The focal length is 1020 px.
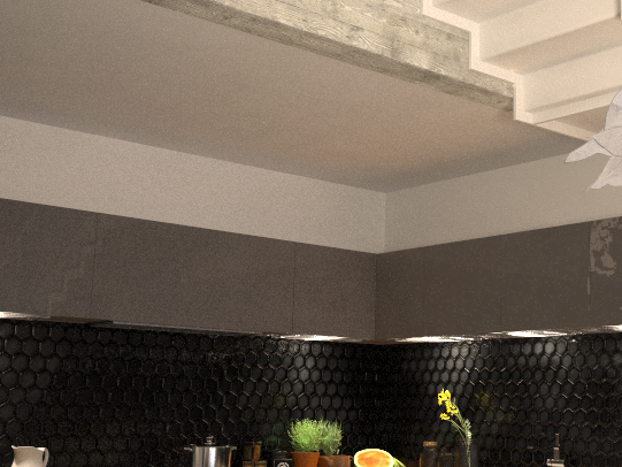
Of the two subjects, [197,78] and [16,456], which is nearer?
[197,78]

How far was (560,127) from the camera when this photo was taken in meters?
4.75

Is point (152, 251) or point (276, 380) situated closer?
point (152, 251)

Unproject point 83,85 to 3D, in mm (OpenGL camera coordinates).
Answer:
(-1028, 674, -4762)

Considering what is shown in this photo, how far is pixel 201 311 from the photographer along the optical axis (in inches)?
216

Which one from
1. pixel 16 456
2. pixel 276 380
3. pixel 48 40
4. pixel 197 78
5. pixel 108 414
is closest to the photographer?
pixel 48 40

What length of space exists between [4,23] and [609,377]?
3313 millimetres

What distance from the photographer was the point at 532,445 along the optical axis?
5503 millimetres

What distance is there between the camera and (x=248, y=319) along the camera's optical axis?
18.5 ft

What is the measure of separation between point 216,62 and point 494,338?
247 centimetres

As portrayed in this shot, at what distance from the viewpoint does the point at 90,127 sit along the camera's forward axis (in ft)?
17.9

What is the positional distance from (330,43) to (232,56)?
0.46 meters

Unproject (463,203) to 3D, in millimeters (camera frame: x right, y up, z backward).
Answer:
(940, 188, -6207)

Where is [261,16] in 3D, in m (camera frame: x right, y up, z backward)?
(-0.18, 0.80, -3.80)

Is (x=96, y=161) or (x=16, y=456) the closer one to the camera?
(x=16, y=456)

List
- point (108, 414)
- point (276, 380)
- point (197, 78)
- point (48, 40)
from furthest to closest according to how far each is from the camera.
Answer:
1. point (276, 380)
2. point (108, 414)
3. point (197, 78)
4. point (48, 40)

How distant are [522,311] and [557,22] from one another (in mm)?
1704

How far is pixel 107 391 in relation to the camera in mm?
5487

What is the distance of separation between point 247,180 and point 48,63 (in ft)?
6.22

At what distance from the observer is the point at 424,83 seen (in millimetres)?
4466

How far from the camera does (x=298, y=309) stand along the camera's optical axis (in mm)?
5854

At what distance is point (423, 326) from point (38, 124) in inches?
92.8

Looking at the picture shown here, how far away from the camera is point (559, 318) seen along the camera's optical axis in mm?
5033
